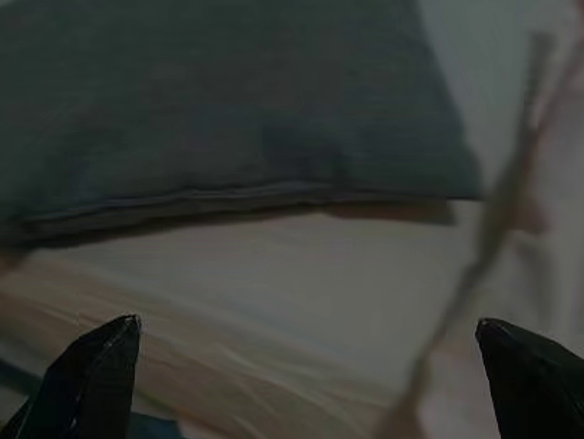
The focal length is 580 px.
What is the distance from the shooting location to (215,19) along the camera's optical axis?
41.5 centimetres

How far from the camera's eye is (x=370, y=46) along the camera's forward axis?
0.399 meters

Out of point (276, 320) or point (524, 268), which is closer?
point (524, 268)

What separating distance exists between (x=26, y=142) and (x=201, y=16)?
15.1cm

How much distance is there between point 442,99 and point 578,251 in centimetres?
14.1

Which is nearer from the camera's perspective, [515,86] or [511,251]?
[511,251]

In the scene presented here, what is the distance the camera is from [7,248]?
435 mm

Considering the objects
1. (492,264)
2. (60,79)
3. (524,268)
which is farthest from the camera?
(60,79)

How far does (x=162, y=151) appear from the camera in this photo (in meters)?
0.374

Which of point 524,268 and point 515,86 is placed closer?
point 524,268

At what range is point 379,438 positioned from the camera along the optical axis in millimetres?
337

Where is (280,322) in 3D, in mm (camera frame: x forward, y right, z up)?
(371, -8, -66)

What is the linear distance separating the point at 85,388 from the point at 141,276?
0.338 meters

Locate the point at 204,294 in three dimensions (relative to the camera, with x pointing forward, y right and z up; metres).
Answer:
(0.391, -0.061, -0.051)

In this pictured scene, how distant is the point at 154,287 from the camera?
0.401 m

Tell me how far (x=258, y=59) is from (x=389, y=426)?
0.806ft

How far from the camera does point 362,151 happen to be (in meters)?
0.365

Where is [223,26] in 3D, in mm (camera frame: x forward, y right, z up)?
(409, -49, 134)

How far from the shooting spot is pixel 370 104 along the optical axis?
0.374 meters

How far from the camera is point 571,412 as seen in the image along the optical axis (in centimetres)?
8.0

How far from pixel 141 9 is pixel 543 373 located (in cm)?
41.7

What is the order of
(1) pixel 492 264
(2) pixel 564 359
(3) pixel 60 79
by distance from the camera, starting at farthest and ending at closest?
1. (3) pixel 60 79
2. (1) pixel 492 264
3. (2) pixel 564 359

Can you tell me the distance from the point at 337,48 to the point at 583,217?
7.33 inches
